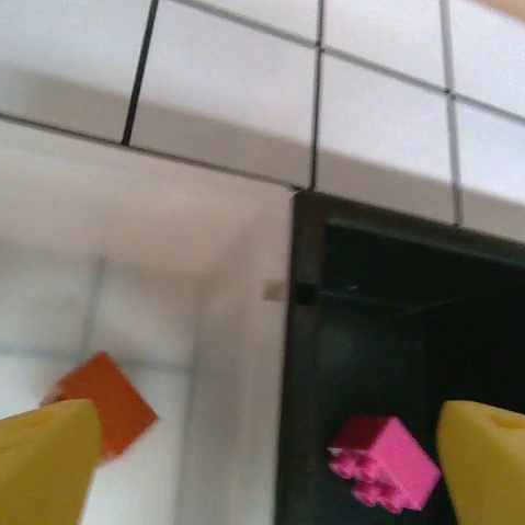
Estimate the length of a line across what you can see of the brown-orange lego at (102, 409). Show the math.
Actual size ≈ 3.1 cm
Opposite edges: (70, 372), (132, 443)
Size in pixels = √((132 - 70)² + (443 - 372)²) = 94 px
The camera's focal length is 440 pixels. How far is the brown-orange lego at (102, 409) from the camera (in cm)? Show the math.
Distance = focal length × actual size / size in pixels = 440 × 3.1 / 94 = 14.5 cm
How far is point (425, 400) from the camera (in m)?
0.220
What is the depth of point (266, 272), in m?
0.130
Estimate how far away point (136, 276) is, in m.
0.189
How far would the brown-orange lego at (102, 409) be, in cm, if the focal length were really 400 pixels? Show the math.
Distance = focal length × actual size / size in pixels = 400 × 3.1 / 94 = 13.2 cm
